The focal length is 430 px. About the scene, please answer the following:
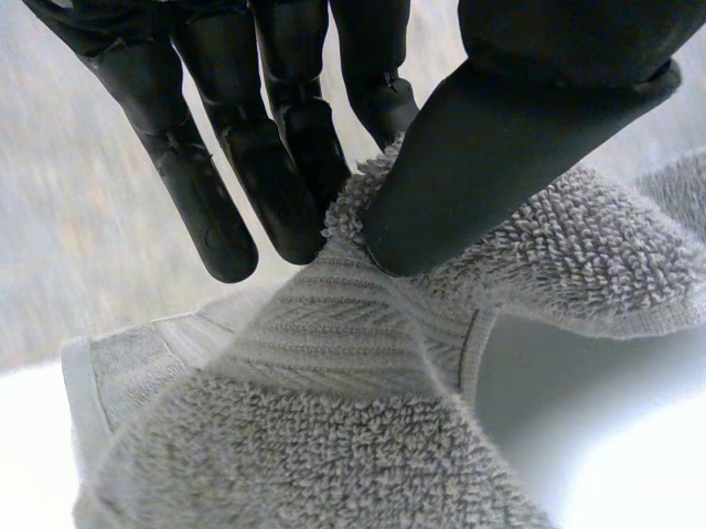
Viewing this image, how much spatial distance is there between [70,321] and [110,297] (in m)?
0.05

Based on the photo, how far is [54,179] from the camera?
0.49 meters

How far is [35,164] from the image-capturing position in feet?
1.58

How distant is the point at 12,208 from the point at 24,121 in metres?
0.10

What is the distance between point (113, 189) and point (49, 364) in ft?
0.74

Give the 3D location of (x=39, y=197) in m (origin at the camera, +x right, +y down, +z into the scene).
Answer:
(-0.358, -0.080, 0.487)

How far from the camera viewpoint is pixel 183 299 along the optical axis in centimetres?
57.4

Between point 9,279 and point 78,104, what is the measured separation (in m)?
0.21

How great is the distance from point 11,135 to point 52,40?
11.3 centimetres

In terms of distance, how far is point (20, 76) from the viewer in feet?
1.52

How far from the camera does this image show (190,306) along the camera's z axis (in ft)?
1.90

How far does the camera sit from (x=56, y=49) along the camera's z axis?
0.47 meters

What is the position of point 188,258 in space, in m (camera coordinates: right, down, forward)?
(-0.218, -0.013, 0.568)

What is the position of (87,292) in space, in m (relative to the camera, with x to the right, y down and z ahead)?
(-0.324, 0.030, 0.524)

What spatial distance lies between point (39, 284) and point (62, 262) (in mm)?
35

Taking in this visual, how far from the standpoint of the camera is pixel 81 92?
0.49m

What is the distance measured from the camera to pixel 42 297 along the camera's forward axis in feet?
1.65

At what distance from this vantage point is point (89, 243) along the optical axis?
0.52 meters
